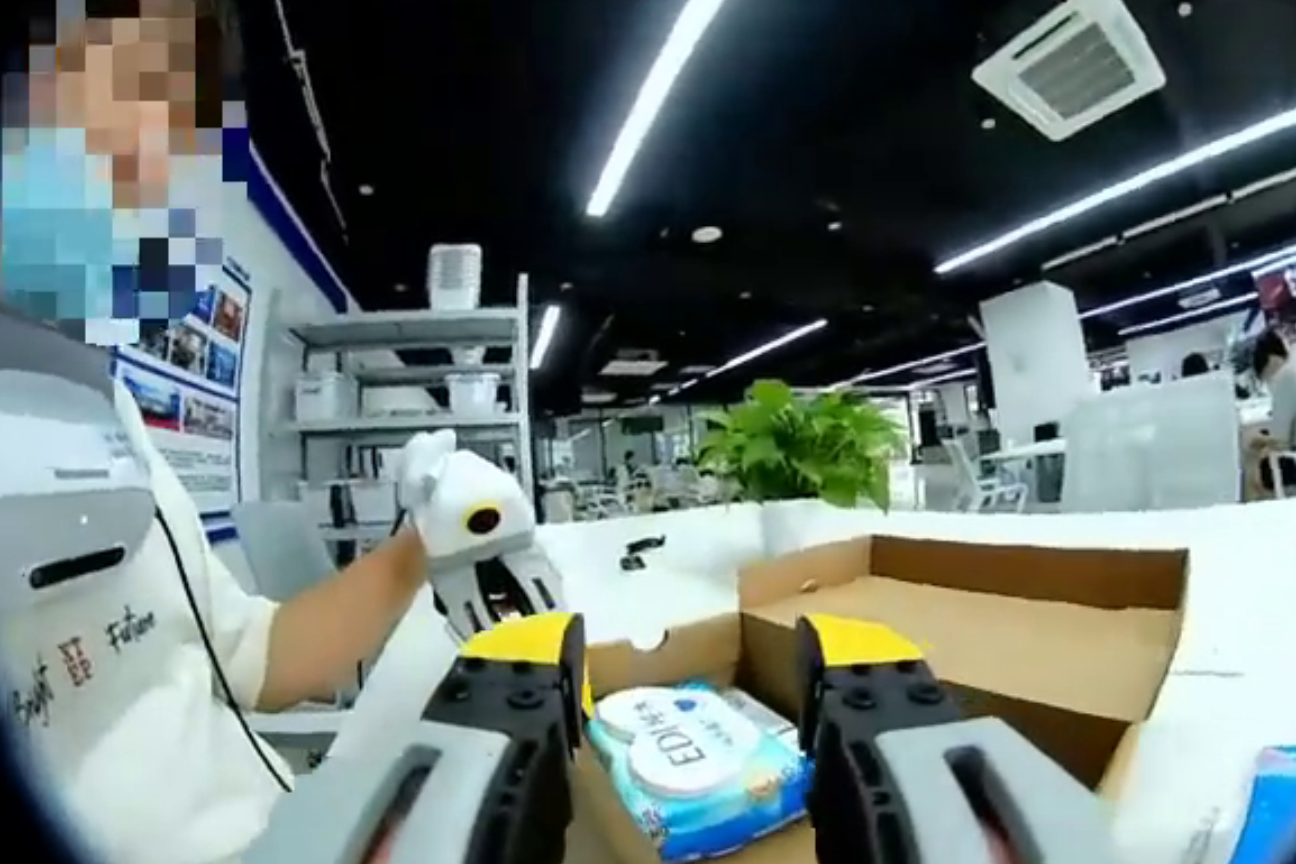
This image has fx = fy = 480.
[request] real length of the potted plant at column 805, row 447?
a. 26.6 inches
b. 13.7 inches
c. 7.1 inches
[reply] b
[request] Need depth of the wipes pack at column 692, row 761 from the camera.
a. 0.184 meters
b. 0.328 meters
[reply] a
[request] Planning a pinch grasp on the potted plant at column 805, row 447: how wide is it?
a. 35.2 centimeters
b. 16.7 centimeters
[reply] b
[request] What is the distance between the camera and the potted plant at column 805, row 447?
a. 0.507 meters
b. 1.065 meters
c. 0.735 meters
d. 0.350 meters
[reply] c
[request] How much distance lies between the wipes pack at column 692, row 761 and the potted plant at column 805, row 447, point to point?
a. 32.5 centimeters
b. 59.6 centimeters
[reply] b
